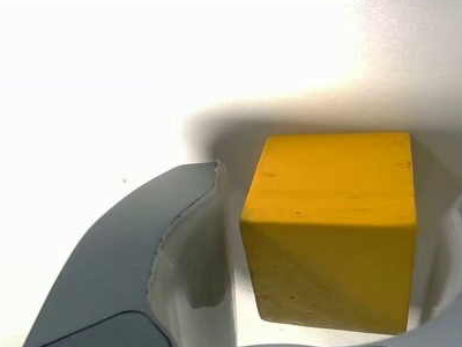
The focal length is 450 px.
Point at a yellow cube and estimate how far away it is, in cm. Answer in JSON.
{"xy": [328, 224], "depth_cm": 10.0}
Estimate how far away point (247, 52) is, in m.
0.123
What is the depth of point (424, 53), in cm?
11.1
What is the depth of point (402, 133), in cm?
12.4
